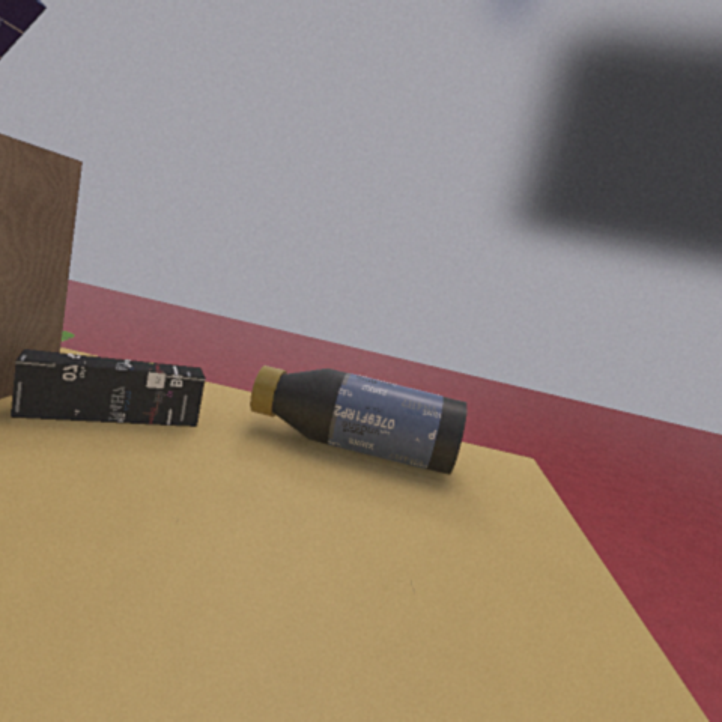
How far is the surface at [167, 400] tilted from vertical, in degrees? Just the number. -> 0
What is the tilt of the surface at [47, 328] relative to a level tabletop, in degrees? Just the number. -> 90
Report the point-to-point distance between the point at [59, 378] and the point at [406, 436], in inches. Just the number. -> 7.2
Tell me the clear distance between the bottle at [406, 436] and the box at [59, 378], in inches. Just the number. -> 1.1
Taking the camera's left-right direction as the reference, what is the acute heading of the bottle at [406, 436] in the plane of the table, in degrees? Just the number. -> 8
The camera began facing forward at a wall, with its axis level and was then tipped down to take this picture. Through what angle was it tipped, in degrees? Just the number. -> 11
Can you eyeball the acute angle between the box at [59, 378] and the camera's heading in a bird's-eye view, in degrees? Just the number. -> 64
